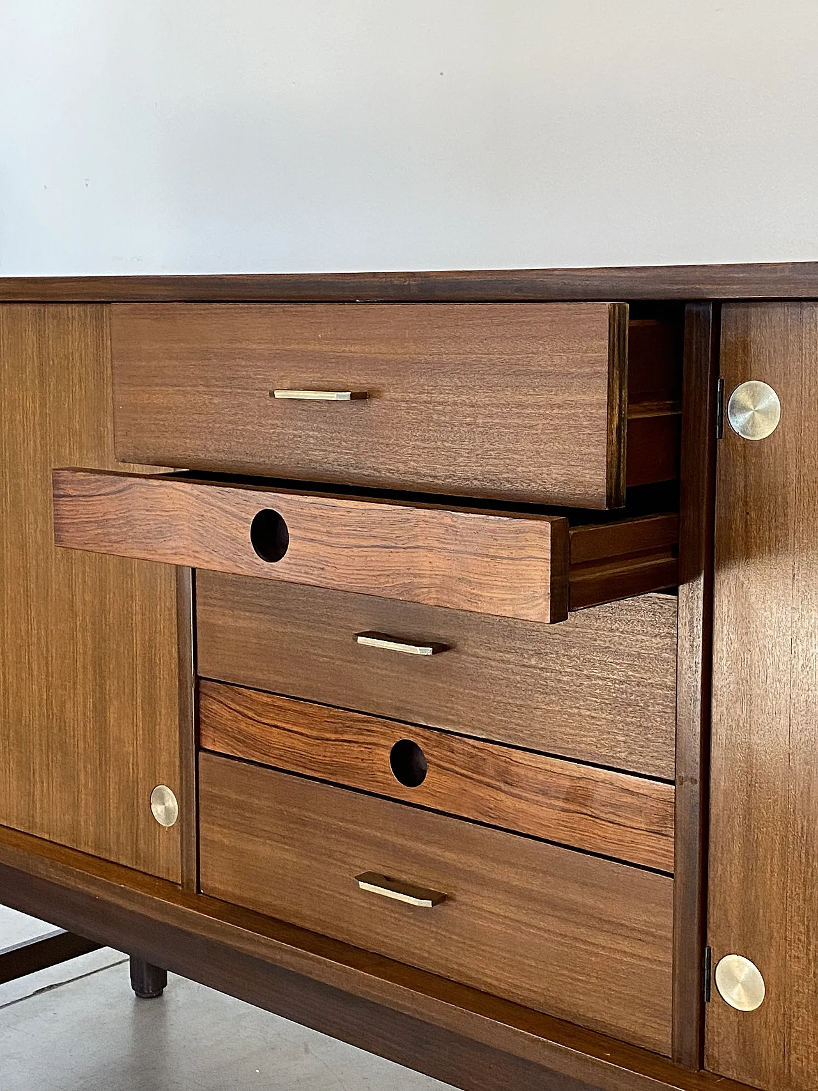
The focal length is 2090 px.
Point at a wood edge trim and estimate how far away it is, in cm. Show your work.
Pixel: (695, 680)
Opposite edges: (689, 1067), (700, 303)
Size in pixels = sqrt((700 - 689)^2 + (1067 - 303)^2) = 764 px
Actual size ≈ 50.5 cm
Depth = focal length * actual size / size in pixels = 2090 * 50.5 / 764 = 138.1 cm
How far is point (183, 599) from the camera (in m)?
1.67
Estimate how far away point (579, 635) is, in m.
1.43
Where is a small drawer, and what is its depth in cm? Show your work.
Pixel: (368, 543)
Opposite edges: (54, 509), (673, 574)
Size in pixels = sqrt((673 - 54)^2 + (574 - 509)^2) = 622 px
Actual size ≈ 40.7 cm
Depth = focal length * actual size / size in pixels = 2090 * 40.7 / 622 = 136.8 cm
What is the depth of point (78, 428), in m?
1.73
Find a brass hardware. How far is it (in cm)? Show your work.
Pixel: (319, 395)
Opposite edges: (270, 395), (368, 395)
Size in pixels = 368 - 270 = 98 px
Actual size ≈ 6.8 cm
Depth = focal length * actual size / size in pixels = 2090 * 6.8 / 98 = 145.0 cm
